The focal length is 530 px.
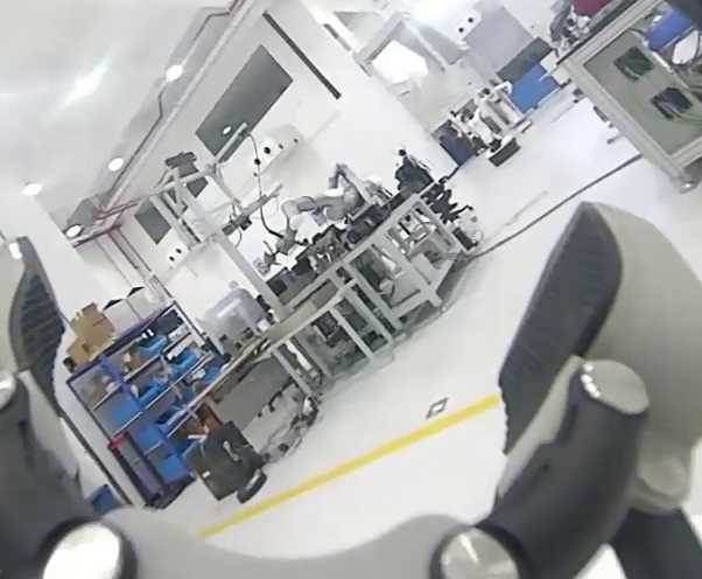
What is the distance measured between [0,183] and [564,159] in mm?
5449

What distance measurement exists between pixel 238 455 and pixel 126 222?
3845 millimetres

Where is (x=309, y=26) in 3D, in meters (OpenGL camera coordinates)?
(-0.511, 3.259, -5.956)

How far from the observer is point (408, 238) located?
4736 mm

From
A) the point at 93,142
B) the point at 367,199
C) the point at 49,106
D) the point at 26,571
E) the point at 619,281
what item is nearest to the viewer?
the point at 26,571

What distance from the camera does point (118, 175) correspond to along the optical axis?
6382 mm

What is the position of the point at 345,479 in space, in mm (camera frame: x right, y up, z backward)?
(-50, -918, -2818)

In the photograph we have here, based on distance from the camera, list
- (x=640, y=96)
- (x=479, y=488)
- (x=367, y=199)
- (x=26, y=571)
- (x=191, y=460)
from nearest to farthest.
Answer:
(x=26, y=571)
(x=479, y=488)
(x=640, y=96)
(x=191, y=460)
(x=367, y=199)

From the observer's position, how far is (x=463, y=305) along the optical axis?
12.756ft

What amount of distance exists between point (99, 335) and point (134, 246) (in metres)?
1.858

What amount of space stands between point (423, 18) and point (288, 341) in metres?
4.301

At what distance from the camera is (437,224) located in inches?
192.48

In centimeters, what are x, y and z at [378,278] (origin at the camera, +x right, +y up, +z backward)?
(20.5, 13.7, -456.8)

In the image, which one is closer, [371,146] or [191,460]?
[191,460]

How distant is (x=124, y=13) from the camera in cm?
481.0

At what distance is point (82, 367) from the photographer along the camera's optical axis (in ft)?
15.271

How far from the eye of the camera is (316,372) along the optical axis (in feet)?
15.322

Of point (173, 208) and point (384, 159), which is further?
point (384, 159)

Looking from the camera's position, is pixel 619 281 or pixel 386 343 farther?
pixel 386 343

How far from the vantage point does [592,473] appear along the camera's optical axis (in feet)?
0.237

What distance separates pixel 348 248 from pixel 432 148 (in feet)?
7.286

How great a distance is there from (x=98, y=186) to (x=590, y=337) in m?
7.323

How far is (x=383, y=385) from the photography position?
3637mm
